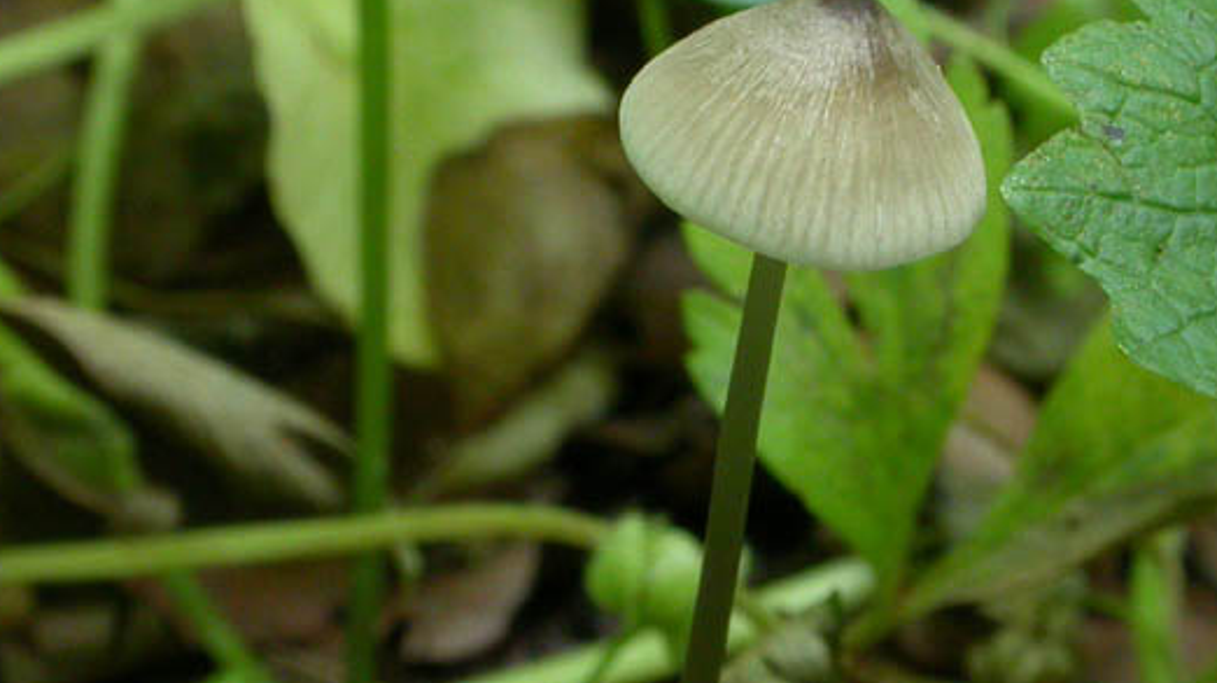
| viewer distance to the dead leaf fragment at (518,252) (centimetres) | 24 |
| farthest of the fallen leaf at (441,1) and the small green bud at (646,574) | fallen leaf |
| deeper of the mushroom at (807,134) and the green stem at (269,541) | green stem |
